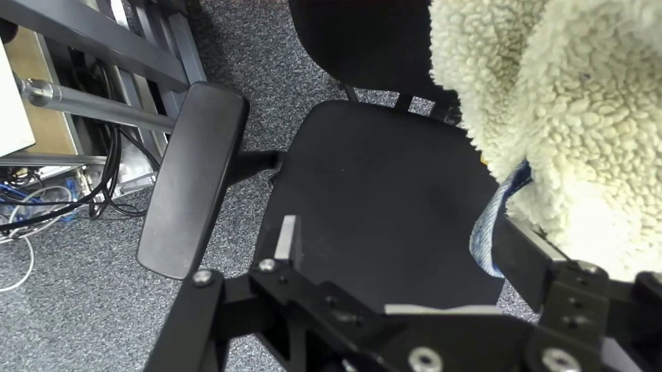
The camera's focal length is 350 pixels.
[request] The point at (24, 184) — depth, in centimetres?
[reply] The point at (24, 184) sits about 74.1 centimetres away.
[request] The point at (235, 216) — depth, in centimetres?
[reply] The point at (235, 216) sits about 117.7 centimetres away.
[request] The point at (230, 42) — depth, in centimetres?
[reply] The point at (230, 42) sits about 115.1 centimetres away.
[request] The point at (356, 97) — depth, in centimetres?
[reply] The point at (356, 97) sits about 103.2 centimetres away.
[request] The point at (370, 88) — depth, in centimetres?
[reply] The point at (370, 88) sits about 57.8 centimetres away.
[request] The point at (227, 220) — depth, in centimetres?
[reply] The point at (227, 220) sits about 118.0 centimetres away.
